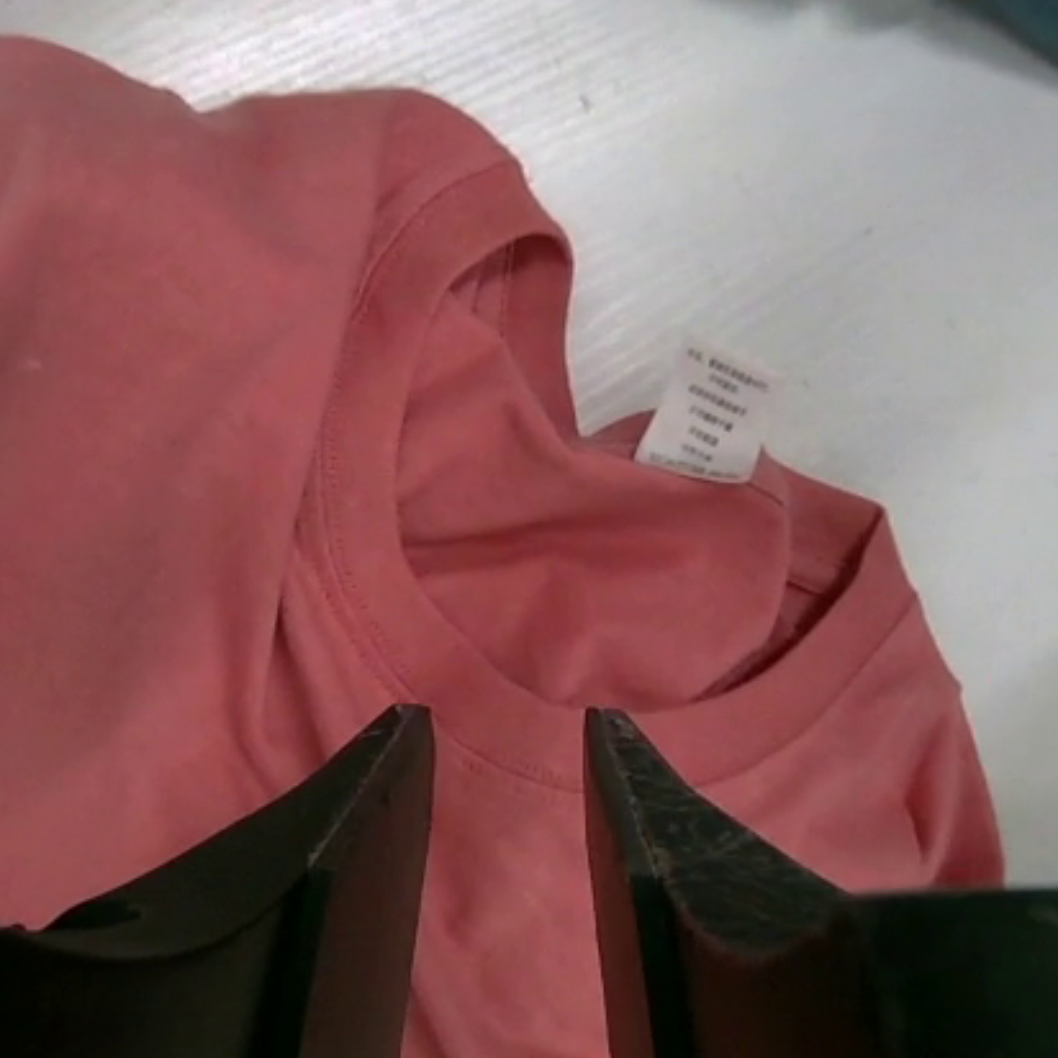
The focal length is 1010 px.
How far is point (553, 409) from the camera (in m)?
0.25
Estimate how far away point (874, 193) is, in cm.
27.7
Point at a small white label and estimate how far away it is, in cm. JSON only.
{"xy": [702, 435], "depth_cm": 22.1}
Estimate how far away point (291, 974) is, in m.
0.07
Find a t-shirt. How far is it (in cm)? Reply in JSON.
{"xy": [170, 458], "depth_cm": 19.8}
